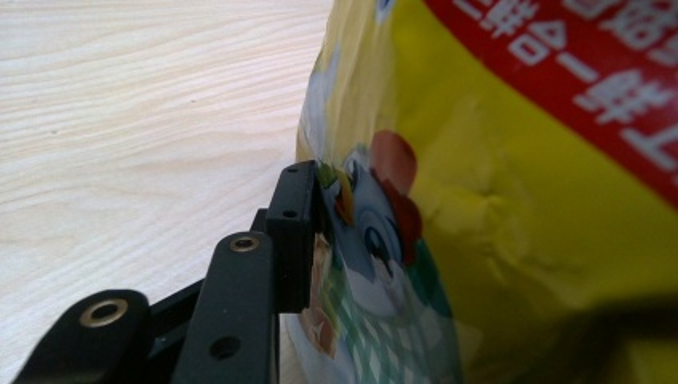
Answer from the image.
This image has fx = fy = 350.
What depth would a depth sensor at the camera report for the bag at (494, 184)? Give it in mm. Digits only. 49
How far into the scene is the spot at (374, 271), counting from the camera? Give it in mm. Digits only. 75
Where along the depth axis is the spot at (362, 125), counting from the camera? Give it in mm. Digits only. 73
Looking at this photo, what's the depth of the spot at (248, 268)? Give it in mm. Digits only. 70
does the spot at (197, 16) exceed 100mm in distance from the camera yep
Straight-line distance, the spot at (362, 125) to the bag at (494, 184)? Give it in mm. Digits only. 32
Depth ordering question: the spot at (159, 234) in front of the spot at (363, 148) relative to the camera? nope
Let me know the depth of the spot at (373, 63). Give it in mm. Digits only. 67
